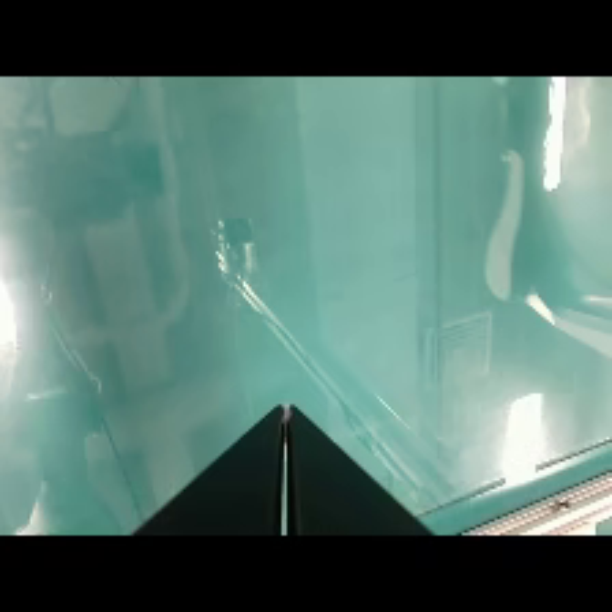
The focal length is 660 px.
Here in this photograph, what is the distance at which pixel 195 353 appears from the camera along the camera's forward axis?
0.304m

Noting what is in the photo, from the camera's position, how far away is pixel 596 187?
34.8 centimetres

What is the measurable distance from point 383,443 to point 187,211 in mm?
181

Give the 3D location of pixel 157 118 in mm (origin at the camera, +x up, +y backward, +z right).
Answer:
(77, -253, -50)

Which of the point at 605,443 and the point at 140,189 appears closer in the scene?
the point at 140,189

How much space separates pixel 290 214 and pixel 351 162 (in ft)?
0.115

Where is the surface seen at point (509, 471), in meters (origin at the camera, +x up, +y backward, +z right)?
(-0.100, -0.424, 0.145)

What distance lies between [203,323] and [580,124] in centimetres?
21.1

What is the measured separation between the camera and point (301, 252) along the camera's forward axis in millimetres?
301

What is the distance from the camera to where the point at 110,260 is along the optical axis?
27.1 cm

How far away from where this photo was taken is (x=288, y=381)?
0.330 metres

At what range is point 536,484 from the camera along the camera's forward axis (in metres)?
0.439

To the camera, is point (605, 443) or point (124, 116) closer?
point (124, 116)

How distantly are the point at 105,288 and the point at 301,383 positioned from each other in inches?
4.41

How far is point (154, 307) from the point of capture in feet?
0.942

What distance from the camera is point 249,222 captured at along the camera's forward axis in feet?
0.938

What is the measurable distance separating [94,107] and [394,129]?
0.423ft

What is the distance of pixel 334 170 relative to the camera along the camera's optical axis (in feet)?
0.951

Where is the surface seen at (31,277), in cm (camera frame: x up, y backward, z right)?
(1.6, -26.2, -10.2)

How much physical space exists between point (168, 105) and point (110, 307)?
0.087 metres
